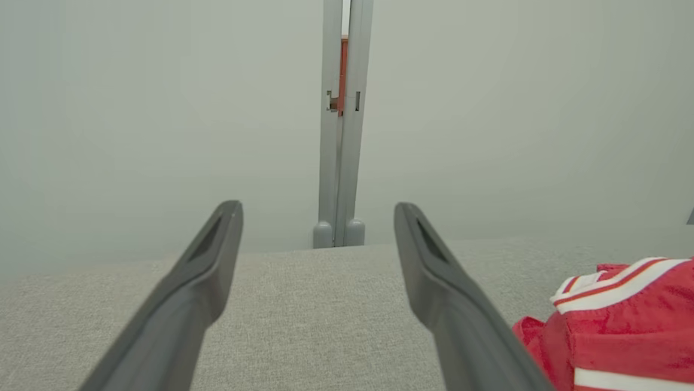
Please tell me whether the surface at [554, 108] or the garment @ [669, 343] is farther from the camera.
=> surface at [554, 108]
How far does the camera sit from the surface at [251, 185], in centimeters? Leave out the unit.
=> 67
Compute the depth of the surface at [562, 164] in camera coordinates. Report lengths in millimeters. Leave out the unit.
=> 822
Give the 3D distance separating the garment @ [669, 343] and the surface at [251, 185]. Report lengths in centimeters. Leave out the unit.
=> 59
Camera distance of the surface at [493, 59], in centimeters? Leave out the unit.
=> 68
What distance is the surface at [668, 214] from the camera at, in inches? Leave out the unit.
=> 38
